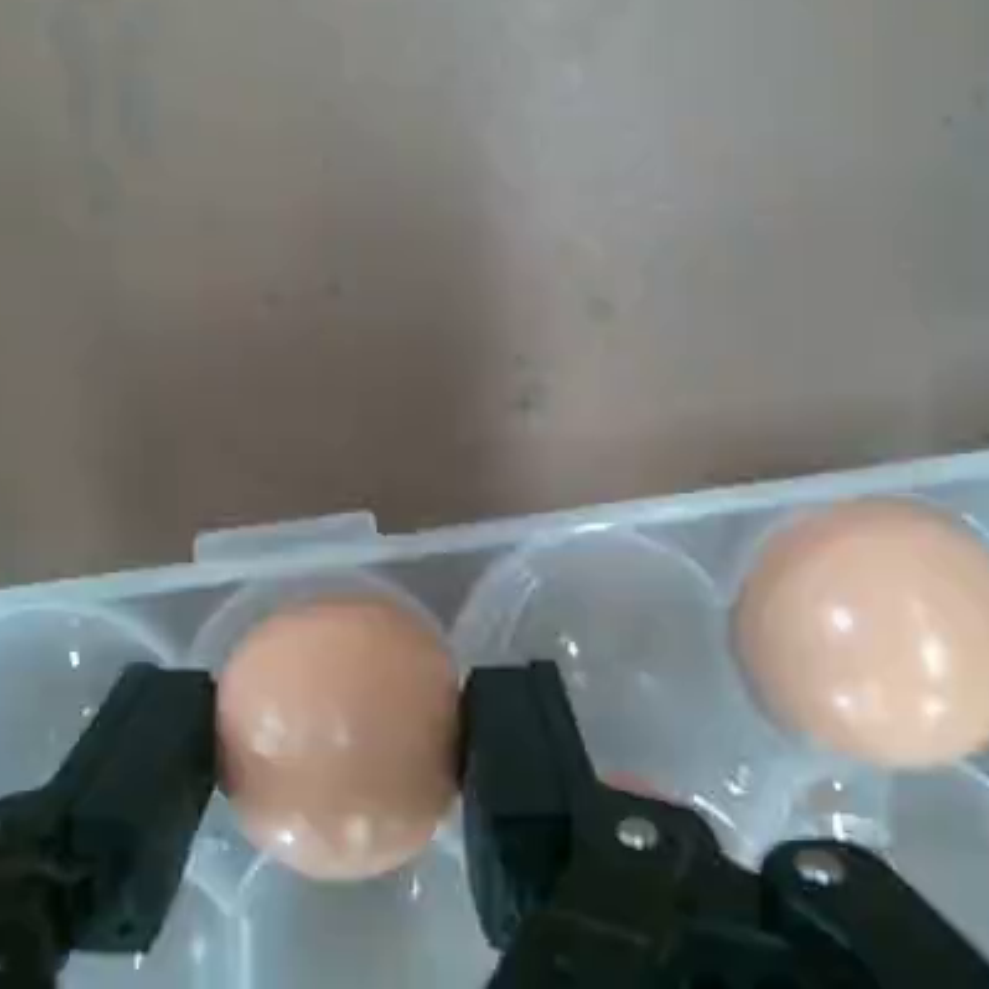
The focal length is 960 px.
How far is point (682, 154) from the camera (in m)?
0.180
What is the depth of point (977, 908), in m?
0.178
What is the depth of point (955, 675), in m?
0.140
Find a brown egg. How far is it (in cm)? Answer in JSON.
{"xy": [878, 628], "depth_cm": 14.3}
